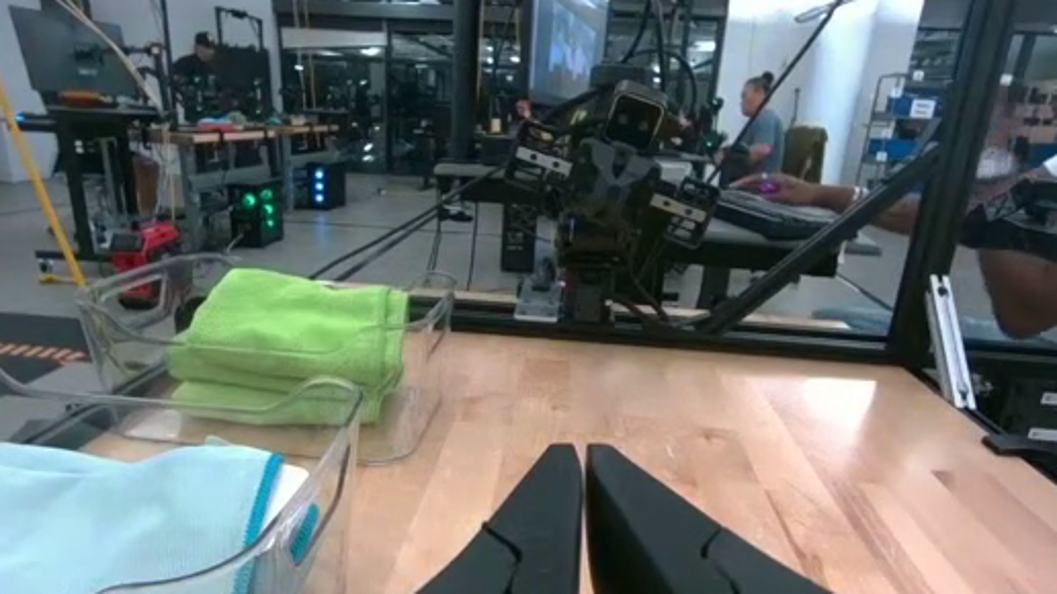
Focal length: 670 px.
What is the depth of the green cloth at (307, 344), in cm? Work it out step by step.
Physical size ≈ 16.2 cm
Endpoints: (183, 331), (403, 355)
Size in the image = √((403 - 183)² + (355 - 331)²) = 221 px
Distance = focal length · physical size / size in the image = 670 · 16.2 / 221 = 49.1 cm
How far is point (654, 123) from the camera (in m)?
0.575
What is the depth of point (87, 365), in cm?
281.6
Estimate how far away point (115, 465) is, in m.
0.330
